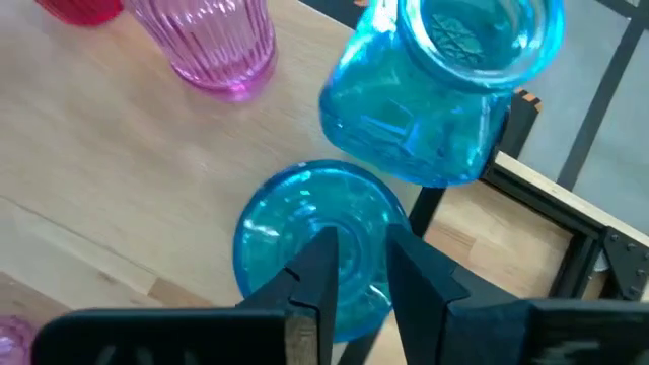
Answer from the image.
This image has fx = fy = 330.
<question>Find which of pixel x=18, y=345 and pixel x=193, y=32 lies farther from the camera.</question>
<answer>pixel x=18, y=345</answer>
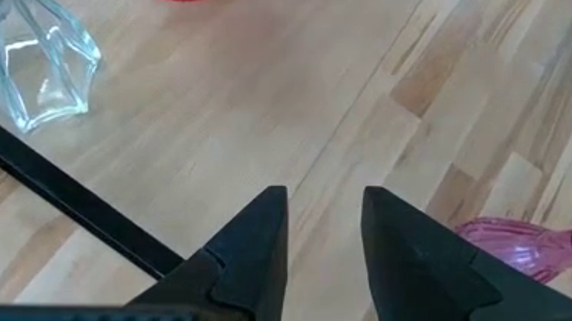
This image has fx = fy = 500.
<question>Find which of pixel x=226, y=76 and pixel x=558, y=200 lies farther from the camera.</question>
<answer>pixel x=558, y=200</answer>
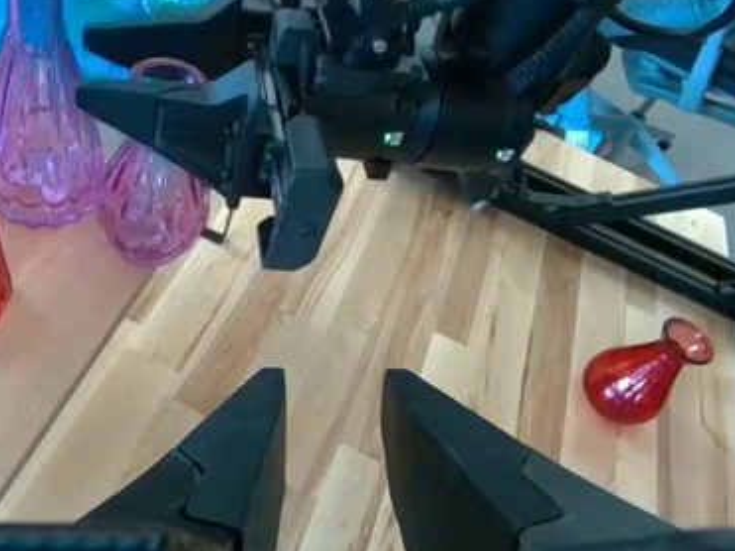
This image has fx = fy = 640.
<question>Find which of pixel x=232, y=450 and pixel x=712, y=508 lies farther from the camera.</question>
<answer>pixel x=712, y=508</answer>
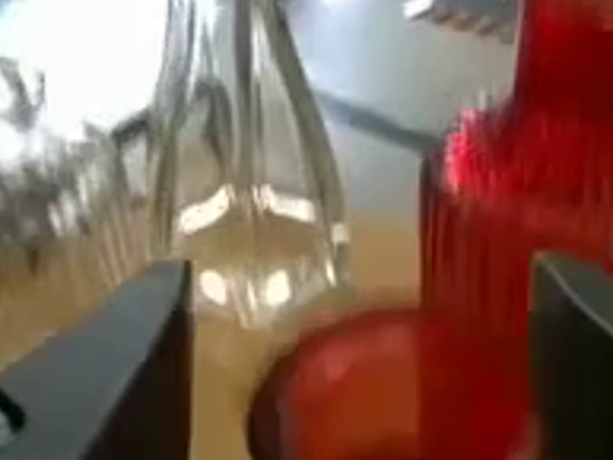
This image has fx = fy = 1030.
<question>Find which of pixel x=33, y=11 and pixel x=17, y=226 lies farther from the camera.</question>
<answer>pixel x=33, y=11</answer>
